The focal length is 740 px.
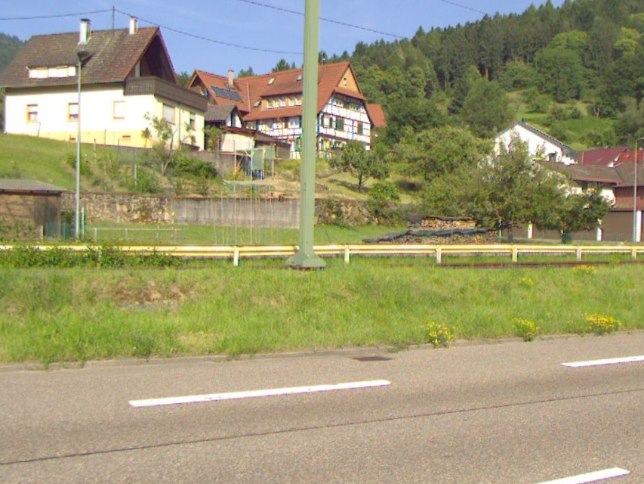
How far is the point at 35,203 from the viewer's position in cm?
3506

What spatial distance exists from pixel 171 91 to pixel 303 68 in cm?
4806

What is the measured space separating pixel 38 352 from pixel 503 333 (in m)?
6.81

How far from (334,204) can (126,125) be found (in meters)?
18.7

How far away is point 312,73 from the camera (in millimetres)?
13790

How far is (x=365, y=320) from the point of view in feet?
36.5

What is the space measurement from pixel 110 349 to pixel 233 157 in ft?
147

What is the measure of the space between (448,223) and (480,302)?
23251 millimetres

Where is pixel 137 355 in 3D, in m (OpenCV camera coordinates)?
(-2.09, 1.23, 8.40)

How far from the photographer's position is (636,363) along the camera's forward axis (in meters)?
8.84

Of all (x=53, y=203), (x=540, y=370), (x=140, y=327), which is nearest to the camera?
(x=540, y=370)

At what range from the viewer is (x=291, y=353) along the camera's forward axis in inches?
351

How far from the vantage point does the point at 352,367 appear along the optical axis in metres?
8.13

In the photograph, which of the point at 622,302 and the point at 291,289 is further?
the point at 622,302

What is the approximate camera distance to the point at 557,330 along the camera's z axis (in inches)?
471

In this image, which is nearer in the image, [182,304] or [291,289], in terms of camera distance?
[182,304]

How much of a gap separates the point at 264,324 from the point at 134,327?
1.86 metres

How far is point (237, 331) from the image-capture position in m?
9.92

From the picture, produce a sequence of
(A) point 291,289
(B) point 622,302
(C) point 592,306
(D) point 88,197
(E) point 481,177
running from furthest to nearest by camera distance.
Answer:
1. (E) point 481,177
2. (D) point 88,197
3. (B) point 622,302
4. (C) point 592,306
5. (A) point 291,289

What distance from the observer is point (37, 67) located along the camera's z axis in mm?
59581

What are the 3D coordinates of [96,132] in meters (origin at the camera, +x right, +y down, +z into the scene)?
(-17.67, -8.20, 57.96)

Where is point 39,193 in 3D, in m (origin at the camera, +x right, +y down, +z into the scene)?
(-12.71, -2.11, 33.34)

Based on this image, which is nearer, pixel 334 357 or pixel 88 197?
pixel 334 357
